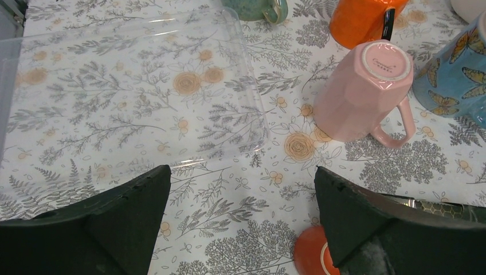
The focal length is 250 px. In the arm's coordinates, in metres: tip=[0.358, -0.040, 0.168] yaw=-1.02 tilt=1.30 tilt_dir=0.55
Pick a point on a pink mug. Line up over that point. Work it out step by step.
Pink mug: at (361, 92)
Going straight down, the gripper lands at: (241, 209)
Error right in the picture ~ 0.118 m
Error up in the picture ~ 0.099 m
Picture right, in the arm's axes = (cos(yaw), sin(yaw)) = (cos(-1.02), sin(-1.02)) = (0.523, -0.852)
Picture up, in the arm's axes = (-sin(yaw), cos(yaw)) = (0.852, 0.523)
Move = error right * picture right + error up * picture up = 0.118 * (0.523, -0.852) + 0.099 * (0.852, 0.523) = (0.146, -0.049) m
Goal = tip + move = (0.358, -0.040) + (0.146, -0.049) = (0.504, -0.089) m
Distance to move = sqrt(0.146**2 + (-0.049)**2) = 0.154 m
Lined up before moving (within 0.02 m)? 0.154 >= 0.02, so no
